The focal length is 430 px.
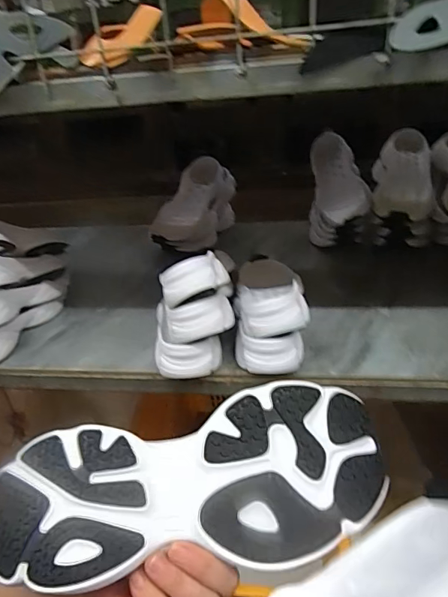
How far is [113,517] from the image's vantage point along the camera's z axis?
0.265 m

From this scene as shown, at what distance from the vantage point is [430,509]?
10.81 inches

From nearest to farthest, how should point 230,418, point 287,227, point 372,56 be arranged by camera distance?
point 230,418 < point 372,56 < point 287,227

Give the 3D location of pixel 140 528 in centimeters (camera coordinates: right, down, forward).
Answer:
(-5.1, 13.9, 26.4)

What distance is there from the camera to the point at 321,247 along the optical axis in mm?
954

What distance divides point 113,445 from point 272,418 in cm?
10.9

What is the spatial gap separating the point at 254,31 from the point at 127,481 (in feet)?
1.289

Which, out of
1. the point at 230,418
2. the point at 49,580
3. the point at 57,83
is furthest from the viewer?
the point at 57,83

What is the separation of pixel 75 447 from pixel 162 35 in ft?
1.223

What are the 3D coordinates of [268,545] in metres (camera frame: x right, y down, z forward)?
(0.026, 0.148, 0.262)

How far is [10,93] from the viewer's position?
44.7 centimetres

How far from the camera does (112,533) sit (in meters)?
0.259

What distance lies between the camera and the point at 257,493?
0.274 meters

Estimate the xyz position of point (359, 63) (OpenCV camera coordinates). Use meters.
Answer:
(0.126, -0.219, 0.399)

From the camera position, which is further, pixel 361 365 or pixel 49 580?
pixel 361 365

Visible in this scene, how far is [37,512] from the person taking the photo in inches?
10.41

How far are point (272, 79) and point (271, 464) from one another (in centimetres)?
34.8

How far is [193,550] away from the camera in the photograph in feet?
0.855

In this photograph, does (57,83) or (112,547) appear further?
(57,83)

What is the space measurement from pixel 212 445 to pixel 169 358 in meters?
0.297

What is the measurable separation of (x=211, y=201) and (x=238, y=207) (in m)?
0.747

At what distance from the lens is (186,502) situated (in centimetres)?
27.1

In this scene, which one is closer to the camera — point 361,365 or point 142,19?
point 142,19
